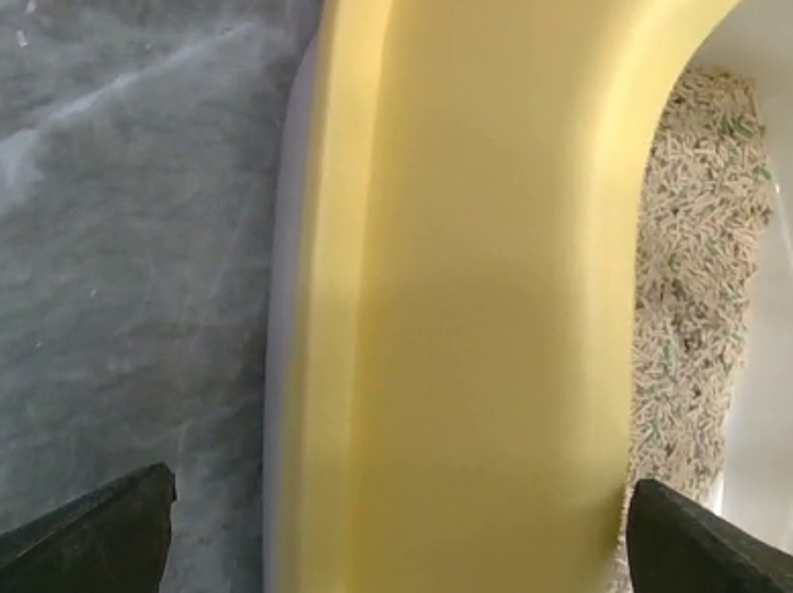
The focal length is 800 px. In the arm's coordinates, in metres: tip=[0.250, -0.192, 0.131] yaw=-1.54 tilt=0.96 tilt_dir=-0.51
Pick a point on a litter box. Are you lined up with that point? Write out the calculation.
Litter box: pixel (494, 66)
Going straight down, the gripper lands at: (318, 464)
Gap right in the image ≈ 0.017 m
Gap up in the image ≈ 0.080 m
Image right, in the arm's axes = (cos(yaw), sin(yaw)) = (cos(-1.54), sin(-1.54)) = (0.031, -1.000)
Image up, in the arm's axes = (-sin(yaw), cos(yaw)) = (1.000, 0.031)
Move = gap right × image right + gap up × image up = 0.017 × (0.031, -1.000) + 0.080 × (1.000, 0.031) = (0.081, -0.015) m
New position = tip + move = (0.250, -0.192) + (0.081, -0.015) = (0.331, -0.207) m
Distance to move = √(0.081² + (-0.015)²) = 0.082 m
Lined up (within 0.02 m)? 0.082 ≥ 0.02, so no
